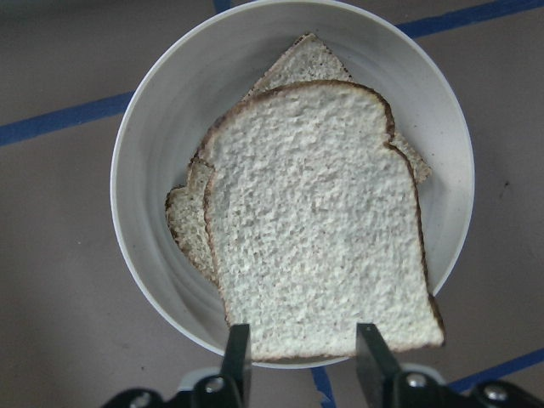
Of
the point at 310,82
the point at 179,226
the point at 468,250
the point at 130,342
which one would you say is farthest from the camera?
the point at 468,250

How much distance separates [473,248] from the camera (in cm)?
26.0

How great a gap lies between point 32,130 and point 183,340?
147 millimetres

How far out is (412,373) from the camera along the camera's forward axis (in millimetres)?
116

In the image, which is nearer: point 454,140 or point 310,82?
point 310,82

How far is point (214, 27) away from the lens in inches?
7.60

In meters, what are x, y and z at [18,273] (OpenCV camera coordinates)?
(-0.146, 0.041, 0.221)

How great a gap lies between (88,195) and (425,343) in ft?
0.650

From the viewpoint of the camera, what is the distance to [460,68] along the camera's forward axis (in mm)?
243

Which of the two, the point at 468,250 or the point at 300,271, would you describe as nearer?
the point at 300,271

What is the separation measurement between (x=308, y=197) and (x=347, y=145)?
1.26 inches

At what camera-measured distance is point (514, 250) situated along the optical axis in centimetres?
26.5

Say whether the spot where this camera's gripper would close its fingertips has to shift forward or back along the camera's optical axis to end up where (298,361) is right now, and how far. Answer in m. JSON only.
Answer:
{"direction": "forward", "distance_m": 0.043}

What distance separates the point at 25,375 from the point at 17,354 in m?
0.013

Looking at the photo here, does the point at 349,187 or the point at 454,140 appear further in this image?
the point at 454,140

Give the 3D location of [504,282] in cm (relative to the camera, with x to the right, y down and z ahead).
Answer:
(15.5, 5.5, 26.6)

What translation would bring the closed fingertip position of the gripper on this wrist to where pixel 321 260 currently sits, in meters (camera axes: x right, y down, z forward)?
(0.011, -0.031, 0.035)

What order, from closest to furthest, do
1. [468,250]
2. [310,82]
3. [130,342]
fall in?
1. [310,82]
2. [130,342]
3. [468,250]

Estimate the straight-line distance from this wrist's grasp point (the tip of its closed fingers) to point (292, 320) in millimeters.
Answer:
34

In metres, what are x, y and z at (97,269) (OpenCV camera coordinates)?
(-0.104, 0.039, 0.227)

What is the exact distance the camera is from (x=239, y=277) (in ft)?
0.636

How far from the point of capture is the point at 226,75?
0.696 ft

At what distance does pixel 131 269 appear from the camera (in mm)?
200

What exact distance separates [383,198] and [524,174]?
12.7cm

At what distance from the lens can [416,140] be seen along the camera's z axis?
238 mm

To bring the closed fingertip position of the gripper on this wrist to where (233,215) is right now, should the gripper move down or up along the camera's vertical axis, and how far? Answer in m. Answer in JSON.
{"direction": "up", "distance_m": 0.053}

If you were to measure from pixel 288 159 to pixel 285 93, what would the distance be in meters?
0.032
